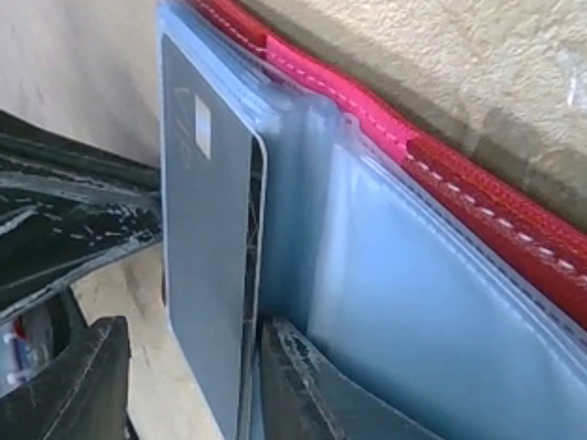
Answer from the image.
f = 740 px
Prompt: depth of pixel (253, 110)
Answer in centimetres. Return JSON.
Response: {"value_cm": 12.2}

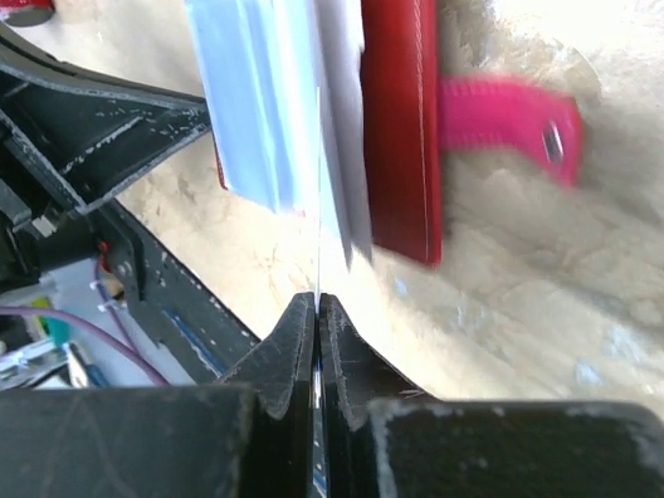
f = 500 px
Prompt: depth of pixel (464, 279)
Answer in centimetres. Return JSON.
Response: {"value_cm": 18.2}

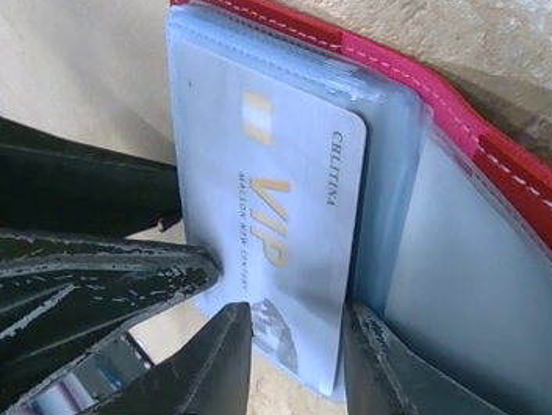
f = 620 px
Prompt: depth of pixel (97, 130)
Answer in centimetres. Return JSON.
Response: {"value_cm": 24.8}

